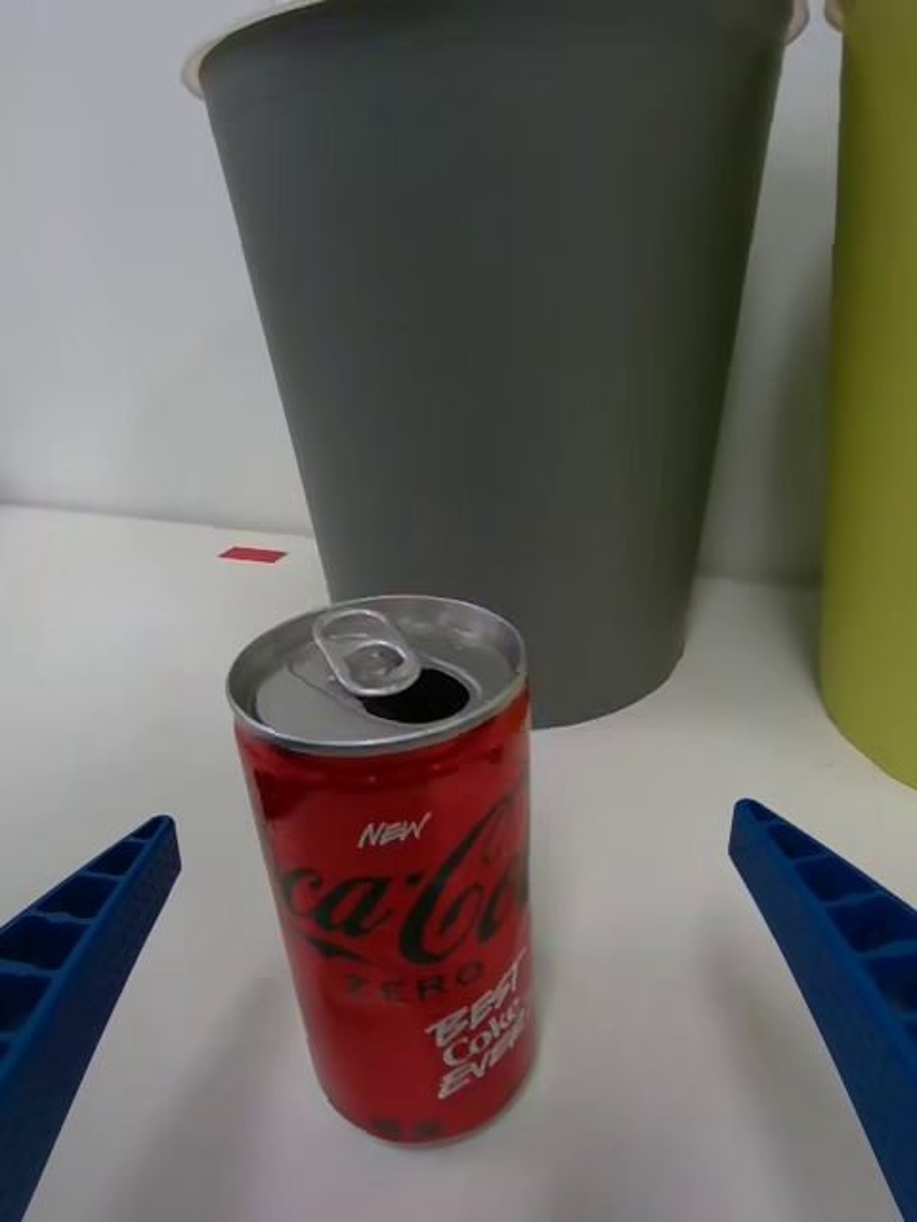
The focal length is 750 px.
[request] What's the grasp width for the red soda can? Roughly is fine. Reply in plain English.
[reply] Around 5 cm across.
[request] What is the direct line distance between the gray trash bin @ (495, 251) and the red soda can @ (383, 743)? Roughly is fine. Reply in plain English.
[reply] Somewhere around 16 cm.
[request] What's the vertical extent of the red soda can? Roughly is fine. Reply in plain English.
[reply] I'd say 11 cm.
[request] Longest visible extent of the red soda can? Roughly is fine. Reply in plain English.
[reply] Around 11 cm long.
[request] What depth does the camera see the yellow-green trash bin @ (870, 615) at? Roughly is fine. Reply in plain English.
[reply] The yellow-green trash bin @ (870, 615) sits about 25 cm away.
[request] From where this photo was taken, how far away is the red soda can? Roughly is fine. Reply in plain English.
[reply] Depth: 11 cm.
